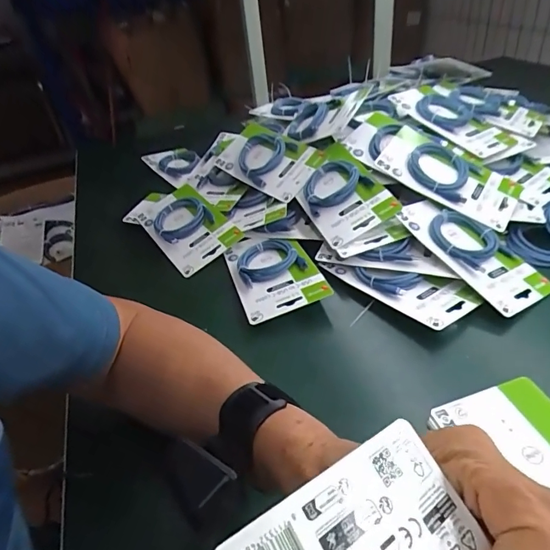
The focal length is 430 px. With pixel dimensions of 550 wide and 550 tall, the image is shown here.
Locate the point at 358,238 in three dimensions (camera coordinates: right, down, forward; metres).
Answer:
(0.104, -0.045, 0.537)

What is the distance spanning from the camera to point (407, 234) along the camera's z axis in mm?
526

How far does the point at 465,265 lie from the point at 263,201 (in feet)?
0.992

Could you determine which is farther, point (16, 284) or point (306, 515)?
point (16, 284)

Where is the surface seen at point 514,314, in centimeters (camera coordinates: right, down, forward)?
(24.7, 4.1, 44.7)

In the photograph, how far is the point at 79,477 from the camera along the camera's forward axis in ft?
1.120

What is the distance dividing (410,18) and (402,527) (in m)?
2.533

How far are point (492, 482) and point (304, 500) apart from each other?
7.4 cm

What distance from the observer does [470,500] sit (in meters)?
0.172

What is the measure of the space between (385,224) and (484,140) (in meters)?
0.227

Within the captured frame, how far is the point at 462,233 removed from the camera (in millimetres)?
528

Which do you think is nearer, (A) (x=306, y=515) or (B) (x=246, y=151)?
(A) (x=306, y=515)

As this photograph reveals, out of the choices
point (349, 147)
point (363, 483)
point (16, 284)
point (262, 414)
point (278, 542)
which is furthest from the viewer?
point (349, 147)

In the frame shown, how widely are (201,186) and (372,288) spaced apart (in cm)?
39.0

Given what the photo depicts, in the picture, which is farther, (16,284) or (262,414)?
(16,284)

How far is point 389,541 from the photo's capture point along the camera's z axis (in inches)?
5.99

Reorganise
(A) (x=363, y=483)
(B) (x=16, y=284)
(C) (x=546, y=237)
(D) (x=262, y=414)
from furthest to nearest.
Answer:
(C) (x=546, y=237) > (B) (x=16, y=284) > (D) (x=262, y=414) > (A) (x=363, y=483)

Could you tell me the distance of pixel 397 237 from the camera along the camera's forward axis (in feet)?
1.745

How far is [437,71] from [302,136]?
1.015 feet

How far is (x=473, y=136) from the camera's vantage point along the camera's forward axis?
0.625 m

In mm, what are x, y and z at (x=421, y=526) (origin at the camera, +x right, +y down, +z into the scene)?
(54, 93, 160)

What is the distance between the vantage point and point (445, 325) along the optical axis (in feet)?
1.453

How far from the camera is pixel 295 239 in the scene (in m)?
0.600
